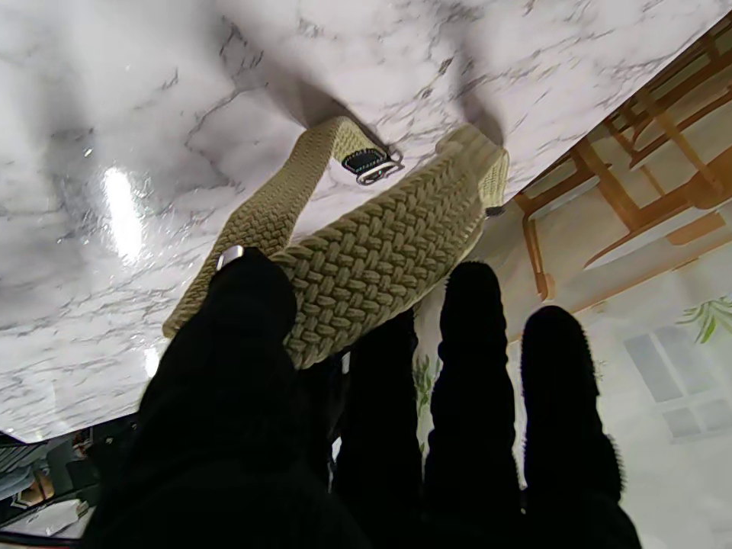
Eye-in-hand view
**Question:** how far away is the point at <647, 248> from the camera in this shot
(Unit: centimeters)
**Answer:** 57.8 centimeters

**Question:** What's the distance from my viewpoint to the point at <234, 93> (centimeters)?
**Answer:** 25.8 centimeters

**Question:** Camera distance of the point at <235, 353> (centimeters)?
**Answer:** 6.8 centimeters

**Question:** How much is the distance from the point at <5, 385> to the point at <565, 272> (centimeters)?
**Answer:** 81.1 centimeters

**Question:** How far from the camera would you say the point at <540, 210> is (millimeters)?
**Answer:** 705 millimeters

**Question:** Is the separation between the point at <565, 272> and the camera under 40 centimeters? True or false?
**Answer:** False

